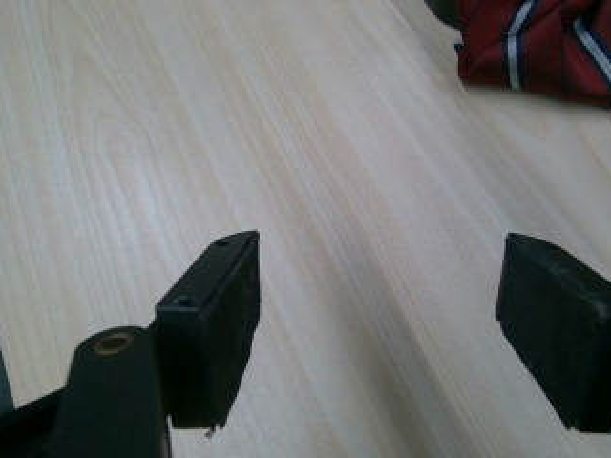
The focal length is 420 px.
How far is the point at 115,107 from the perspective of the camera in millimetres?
201

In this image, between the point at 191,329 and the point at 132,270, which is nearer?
the point at 191,329

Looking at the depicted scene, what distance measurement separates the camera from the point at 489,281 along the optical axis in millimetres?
155

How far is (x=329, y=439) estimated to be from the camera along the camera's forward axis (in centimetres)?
14.9

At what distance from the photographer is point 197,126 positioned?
19.2 centimetres

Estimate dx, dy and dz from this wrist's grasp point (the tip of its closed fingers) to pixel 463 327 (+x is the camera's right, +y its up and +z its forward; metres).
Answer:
(0.041, -0.031, 0.041)

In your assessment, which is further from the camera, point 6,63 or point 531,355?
point 6,63

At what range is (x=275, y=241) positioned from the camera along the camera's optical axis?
172 millimetres

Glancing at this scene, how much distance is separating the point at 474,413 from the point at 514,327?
0.232 feet

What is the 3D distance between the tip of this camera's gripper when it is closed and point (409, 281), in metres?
0.06

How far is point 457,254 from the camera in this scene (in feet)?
0.53

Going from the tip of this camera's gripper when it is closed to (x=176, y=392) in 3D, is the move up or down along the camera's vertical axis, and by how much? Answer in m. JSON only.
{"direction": "down", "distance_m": 0.021}

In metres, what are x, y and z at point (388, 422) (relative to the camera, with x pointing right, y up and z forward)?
(0.030, -0.070, 0.147)

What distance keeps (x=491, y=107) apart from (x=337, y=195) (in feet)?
0.26

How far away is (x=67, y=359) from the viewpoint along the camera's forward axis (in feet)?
0.56

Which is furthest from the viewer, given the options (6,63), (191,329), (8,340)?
(6,63)

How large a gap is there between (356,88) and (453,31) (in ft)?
0.18

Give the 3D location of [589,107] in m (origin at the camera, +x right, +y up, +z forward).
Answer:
(0.122, 0.052, 0.168)

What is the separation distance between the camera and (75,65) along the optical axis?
0.21m

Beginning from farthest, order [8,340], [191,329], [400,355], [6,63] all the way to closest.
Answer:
[6,63]
[8,340]
[400,355]
[191,329]

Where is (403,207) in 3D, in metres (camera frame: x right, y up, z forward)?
(0.041, 0.009, 0.168)

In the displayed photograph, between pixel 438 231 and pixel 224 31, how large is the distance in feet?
0.46

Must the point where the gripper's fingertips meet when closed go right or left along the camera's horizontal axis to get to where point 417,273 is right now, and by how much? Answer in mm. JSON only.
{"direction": "right", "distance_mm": 26}

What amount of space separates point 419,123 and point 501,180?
43 mm

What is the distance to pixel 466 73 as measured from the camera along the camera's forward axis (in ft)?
0.56

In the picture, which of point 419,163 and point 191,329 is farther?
point 419,163
